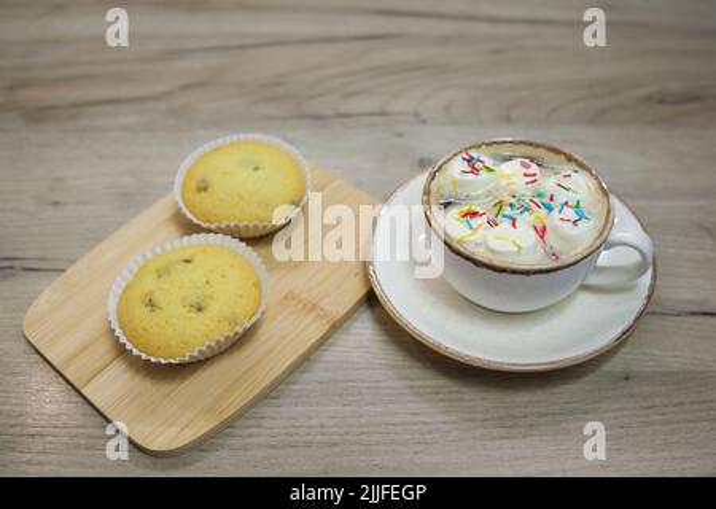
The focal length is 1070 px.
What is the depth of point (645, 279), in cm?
55.5
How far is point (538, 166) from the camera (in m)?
0.56
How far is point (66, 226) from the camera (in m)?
0.62
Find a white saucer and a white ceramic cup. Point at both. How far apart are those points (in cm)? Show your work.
White saucer: at (505, 330), depth ~ 54.4 cm
White ceramic cup: at (546, 277), depth ~ 51.3 cm
Offset across the image ~ 3.1 cm
Depth offset = 54.4 - 51.3 = 3.1 cm
Distance = sqrt(offset across the image**2 + depth offset**2) = sqrt(3.1**2 + 3.1**2) = 4.4 cm
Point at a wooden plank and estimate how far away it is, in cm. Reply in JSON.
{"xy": [206, 382], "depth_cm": 53.3}
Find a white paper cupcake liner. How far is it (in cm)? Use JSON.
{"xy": [171, 247], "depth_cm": 58.1}
